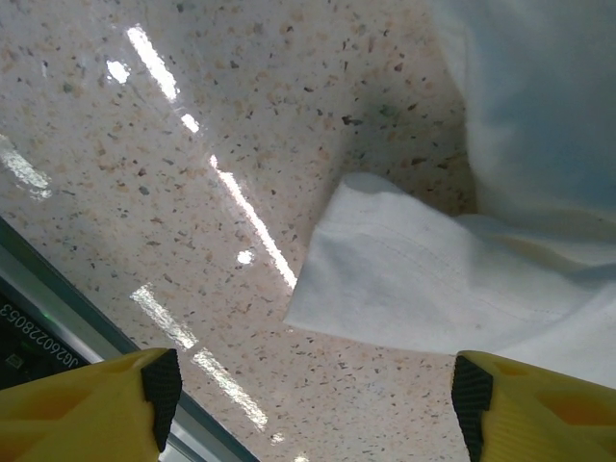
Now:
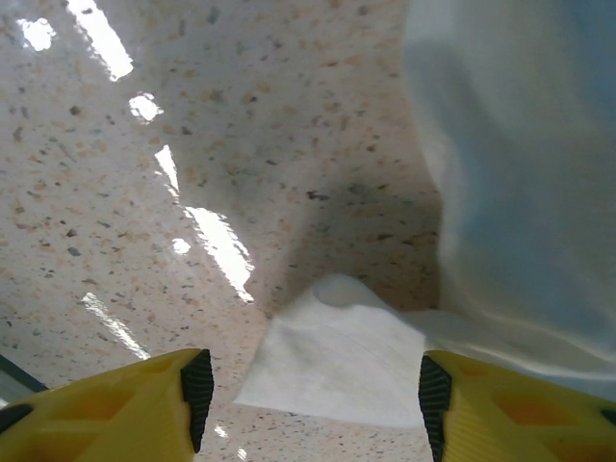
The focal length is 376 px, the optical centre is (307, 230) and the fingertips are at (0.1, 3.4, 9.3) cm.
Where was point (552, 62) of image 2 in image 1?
out of view
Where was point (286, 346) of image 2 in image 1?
[327, 258]
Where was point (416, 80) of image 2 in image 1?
out of view
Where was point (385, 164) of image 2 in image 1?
[412, 83]
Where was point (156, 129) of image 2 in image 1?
[209, 65]
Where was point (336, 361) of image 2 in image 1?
[375, 272]
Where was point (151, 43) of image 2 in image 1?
out of view
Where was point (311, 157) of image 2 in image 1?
[343, 81]
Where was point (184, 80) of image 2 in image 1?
[231, 16]
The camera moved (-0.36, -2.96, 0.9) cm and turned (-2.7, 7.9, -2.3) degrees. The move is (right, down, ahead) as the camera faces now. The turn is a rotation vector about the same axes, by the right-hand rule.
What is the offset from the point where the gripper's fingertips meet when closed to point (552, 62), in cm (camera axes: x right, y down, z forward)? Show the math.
Match in image 1: out of view, so can't triangulate
Estimated depth ≈ 8.8 cm
Right of the camera = (x - centre x) * depth / focal length = (552 - 307) * 8.8 / 376 = 5.7 cm
Down from the camera = (y - centre y) * depth / focal length = (62 - 230) * 8.8 / 376 = -3.9 cm
Offset = (right, down, depth) - fingertips = (5.7, -3.9, 8.8) - (0.1, 3.4, 9.3) = (5.6, -7.3, -0.5) cm
Between the fingers? no
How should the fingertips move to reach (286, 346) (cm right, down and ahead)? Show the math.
Match in image 1: (327, 258)
Lens distortion: small
Without the rotation = (327, 258) rotated by (2.7, -7.9, 2.3) degrees = (274, 240)
Disparity in y = 240 - 346 = -106 px
Pixels from centre = 240 - 230 = 10 px
Depth = (focal length * move down - pixels from centre * move ahead) / disparity = (376 * (-2.96) - 10 * 0.9) / (-106) = (-1112.96 - 9) / (-106) = -1121.96 / (-106) = 10.6 cm
Right of the camera = (x - centre x) * depth / focal length = (286 - 307) * 10.6 / 376 = -0.6 cm
Down from the camera = (y - centre y) * depth / focal length = (346 - 230) * 10.6 / 376 = 3.3 cm
Offset = (right, down, depth) - fingertips = (-0.6, 3.3, 10.6) - (0.1, 3.4, 9.3) = (-0.7, -0.1, 1.3) cm
Between the fingers? maybe
